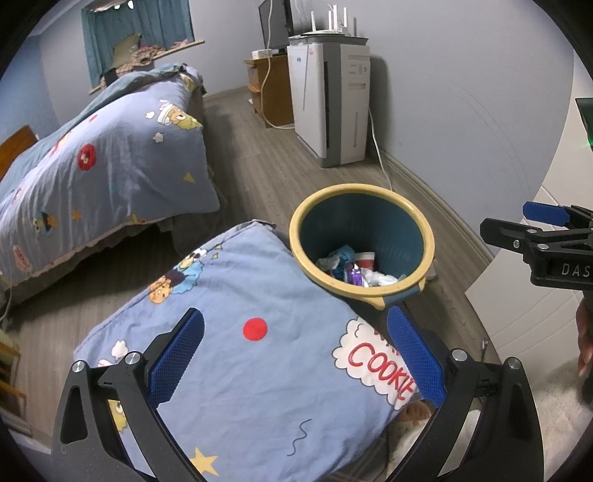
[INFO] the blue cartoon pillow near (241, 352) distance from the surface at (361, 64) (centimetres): 98.6
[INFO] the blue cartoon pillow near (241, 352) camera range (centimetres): 29.4
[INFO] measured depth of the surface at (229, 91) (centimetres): 239.7
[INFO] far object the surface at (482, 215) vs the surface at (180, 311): surface at (482, 215)
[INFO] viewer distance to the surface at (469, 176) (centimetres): 53.9
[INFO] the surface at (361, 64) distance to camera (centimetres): 65.4
